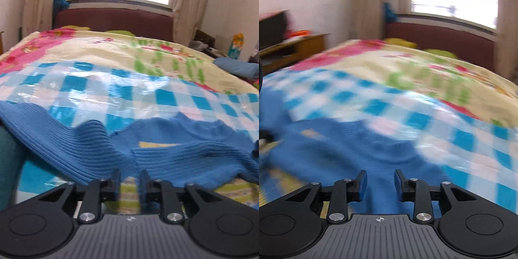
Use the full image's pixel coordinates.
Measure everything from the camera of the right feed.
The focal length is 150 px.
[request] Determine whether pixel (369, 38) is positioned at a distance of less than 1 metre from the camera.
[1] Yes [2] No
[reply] 2
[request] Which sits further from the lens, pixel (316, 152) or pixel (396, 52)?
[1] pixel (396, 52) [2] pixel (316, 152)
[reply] 1
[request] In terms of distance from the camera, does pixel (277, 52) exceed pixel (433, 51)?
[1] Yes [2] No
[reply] 2
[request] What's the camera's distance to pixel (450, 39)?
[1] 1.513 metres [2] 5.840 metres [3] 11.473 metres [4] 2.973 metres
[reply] 1
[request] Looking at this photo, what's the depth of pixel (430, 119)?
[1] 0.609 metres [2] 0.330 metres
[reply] 2
